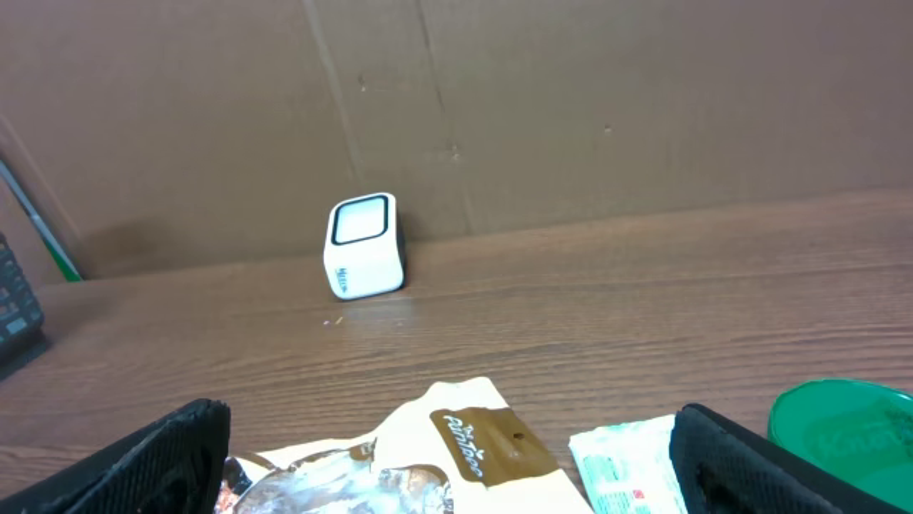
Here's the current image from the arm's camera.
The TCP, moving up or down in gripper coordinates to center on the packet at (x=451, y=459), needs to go 16 cm down.
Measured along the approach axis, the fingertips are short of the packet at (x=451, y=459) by 13 cm.
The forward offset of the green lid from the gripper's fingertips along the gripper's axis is 7 cm.
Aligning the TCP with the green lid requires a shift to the right.
